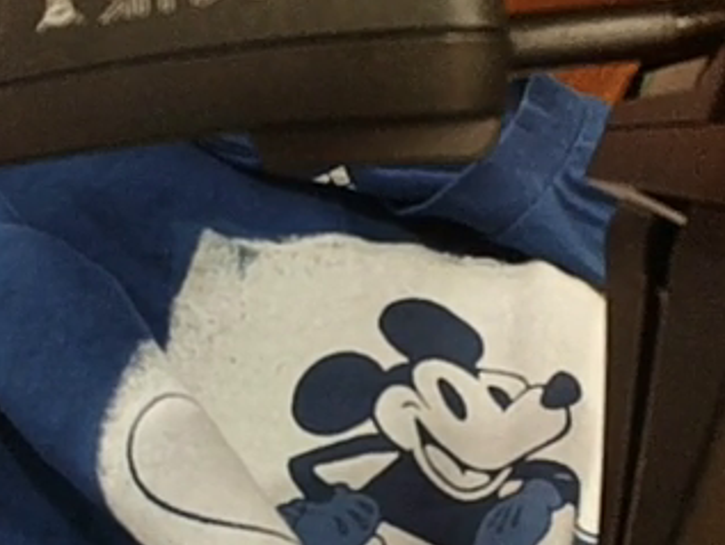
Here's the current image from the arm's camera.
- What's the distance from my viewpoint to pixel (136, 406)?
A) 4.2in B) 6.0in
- B)
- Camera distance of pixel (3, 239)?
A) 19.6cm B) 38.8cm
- A)
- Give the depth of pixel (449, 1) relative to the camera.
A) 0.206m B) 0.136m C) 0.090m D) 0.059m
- D)
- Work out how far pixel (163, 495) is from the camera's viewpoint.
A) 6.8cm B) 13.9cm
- B)
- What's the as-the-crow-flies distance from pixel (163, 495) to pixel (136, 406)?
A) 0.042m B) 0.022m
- B)
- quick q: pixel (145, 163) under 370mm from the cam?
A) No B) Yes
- B)
